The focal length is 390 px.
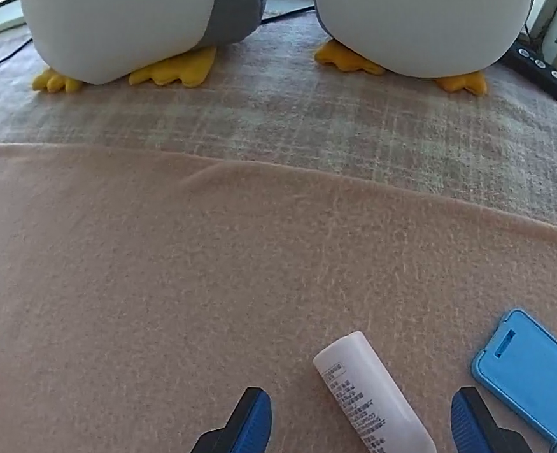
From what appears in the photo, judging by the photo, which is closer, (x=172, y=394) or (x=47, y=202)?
(x=172, y=394)

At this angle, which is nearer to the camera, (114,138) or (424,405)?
(424,405)

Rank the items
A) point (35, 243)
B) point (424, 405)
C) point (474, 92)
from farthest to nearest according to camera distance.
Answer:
point (474, 92)
point (35, 243)
point (424, 405)

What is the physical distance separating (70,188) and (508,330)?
22.0cm

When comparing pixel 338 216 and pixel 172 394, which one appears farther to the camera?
pixel 338 216

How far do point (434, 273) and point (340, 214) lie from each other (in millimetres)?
47

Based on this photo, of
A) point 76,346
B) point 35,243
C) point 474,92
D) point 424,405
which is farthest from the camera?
point 474,92

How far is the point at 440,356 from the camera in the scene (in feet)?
0.433

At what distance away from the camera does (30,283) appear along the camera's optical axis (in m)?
0.165

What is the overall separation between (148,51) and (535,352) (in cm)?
25.3

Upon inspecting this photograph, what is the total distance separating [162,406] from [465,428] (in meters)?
0.107

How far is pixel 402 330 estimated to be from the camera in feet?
0.455

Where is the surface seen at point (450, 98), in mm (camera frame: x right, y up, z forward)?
(95, 78, 205)

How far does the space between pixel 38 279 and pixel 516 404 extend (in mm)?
218

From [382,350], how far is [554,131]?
0.175m

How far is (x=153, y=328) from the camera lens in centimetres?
14.8

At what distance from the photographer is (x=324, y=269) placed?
0.154 meters

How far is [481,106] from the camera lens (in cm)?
20.1

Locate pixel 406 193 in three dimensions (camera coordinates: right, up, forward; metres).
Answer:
(0.056, 0.016, 0.169)

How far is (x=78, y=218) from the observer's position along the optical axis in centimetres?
18.0

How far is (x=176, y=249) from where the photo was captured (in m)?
0.165

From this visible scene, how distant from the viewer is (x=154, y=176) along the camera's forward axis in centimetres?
18.7

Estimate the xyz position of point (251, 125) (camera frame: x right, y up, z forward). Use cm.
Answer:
(-1.5, 5.2, 19.9)
